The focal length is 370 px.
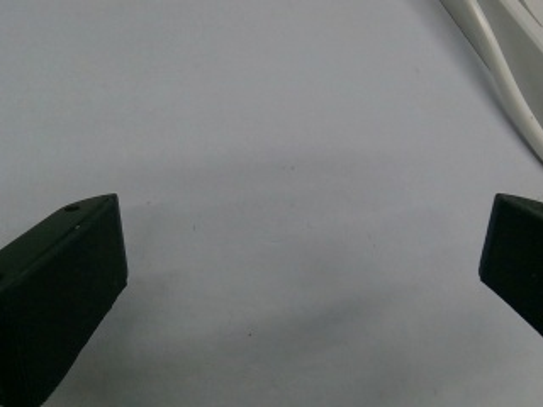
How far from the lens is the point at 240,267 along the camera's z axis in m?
0.118

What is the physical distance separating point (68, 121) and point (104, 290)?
0.080m

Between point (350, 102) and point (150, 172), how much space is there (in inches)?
3.50

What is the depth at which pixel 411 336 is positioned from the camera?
116 mm

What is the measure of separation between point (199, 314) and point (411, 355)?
6.6 centimetres

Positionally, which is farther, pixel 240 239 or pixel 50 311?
pixel 240 239

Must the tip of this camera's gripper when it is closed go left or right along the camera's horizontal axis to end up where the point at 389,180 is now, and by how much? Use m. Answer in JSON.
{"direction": "right", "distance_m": 0.034}

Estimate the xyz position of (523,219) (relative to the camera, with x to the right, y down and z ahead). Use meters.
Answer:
(0.056, 0.004, 0.080)

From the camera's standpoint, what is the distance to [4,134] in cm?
12.6

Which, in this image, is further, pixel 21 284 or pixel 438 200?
pixel 438 200

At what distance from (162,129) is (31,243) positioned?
78 millimetres

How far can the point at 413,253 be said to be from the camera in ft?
0.426

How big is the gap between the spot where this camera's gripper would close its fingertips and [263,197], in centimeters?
2.4

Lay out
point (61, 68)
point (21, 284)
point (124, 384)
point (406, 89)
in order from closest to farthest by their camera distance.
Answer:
1. point (21, 284)
2. point (124, 384)
3. point (61, 68)
4. point (406, 89)

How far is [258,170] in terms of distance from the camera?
135mm

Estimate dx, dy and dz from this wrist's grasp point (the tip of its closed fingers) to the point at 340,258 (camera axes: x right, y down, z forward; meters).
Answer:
(0.011, 0.017, 0.013)

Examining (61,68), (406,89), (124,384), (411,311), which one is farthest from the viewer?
(406,89)

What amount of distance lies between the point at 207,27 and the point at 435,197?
122 millimetres

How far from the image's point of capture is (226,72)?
0.508ft

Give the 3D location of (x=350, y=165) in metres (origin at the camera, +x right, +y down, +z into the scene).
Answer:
(0.031, -0.015, 0.143)

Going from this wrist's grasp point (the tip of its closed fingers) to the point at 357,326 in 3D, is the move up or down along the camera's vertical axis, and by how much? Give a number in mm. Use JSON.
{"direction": "down", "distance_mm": 36}

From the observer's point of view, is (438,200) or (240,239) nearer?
(240,239)

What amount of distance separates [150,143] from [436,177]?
4.42 inches

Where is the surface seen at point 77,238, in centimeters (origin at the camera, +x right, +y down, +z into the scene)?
(-3.7, 0.7, 7.0)

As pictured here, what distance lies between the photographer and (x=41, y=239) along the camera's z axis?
0.218ft

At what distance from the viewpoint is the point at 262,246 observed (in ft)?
0.400

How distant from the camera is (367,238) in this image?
0.426 feet
